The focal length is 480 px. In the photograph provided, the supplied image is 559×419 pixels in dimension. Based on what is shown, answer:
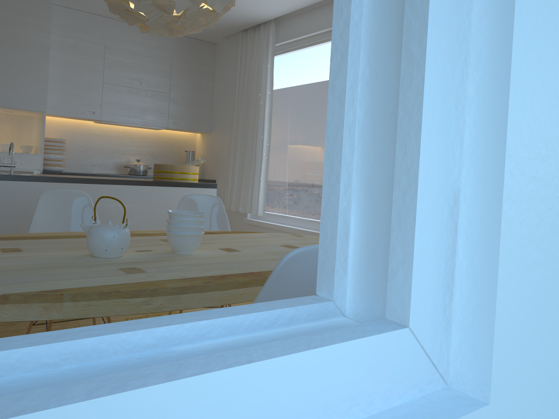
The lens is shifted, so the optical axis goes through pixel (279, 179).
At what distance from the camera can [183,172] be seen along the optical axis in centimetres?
395

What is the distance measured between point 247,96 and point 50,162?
7.37ft

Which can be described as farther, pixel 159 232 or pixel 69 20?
pixel 69 20

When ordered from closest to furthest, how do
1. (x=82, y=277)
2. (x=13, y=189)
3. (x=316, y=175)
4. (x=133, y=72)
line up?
1. (x=82, y=277)
2. (x=13, y=189)
3. (x=316, y=175)
4. (x=133, y=72)

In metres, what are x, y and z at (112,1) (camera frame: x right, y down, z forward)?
(-0.63, -0.67, 1.82)

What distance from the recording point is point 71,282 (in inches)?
51.0

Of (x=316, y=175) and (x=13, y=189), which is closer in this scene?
(x=13, y=189)

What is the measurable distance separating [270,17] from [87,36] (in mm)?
2019

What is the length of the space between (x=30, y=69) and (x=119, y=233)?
386 cm

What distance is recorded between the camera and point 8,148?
491 cm

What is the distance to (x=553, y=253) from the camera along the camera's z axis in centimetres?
21

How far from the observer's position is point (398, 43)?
0.20 metres

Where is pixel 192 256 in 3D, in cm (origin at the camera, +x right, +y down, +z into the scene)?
(-33, 29, 181)

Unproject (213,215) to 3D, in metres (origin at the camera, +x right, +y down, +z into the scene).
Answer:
(-0.42, 0.23, 3.10)

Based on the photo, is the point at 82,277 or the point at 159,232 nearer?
the point at 82,277

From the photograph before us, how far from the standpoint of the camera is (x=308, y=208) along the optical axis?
4806 millimetres

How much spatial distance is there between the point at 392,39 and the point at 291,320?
125mm

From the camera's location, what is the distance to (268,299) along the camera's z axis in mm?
1031

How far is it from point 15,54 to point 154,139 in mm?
1927

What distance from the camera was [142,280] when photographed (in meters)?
1.38

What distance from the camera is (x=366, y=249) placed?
0.21 metres

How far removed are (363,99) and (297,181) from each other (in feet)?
15.6

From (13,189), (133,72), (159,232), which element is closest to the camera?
(159,232)
